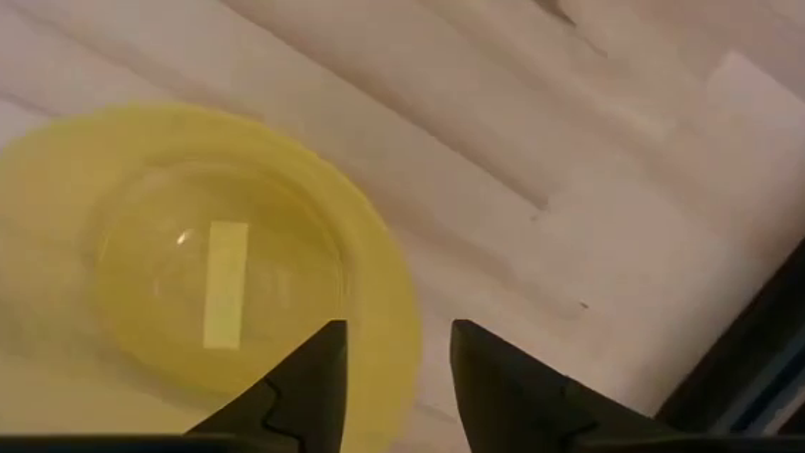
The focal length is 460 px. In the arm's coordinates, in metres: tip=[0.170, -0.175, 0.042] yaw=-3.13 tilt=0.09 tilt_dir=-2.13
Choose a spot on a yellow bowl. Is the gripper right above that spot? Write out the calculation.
Yellow bowl: at (139, 284)
Spot straight below the gripper: (382, 253)
Error right in the picture ≈ -0.092 m
Error up in the picture ≈ -0.010 m
Picture right, in the arm's axes = (cos(yaw), sin(yaw)) = (cos(-3.13), sin(-3.13)) = (-1.000, -0.012)
Picture up, in the arm's axes = (-sin(yaw), cos(yaw)) = (0.012, -1.000)
Move = error right × picture right + error up × picture up = -0.092 × (-1.000, -0.012) + (-0.010) × (0.012, -1.000) = (0.092, 0.011) m
Goal = tip + move = (0.170, -0.175) + (0.092, 0.011) = (0.262, -0.164) m
Distance to move = √(0.092² + 0.011²) = 0.093 m
Lined up (within 0.02 m)? 0.093 ≥ 0.02, so no
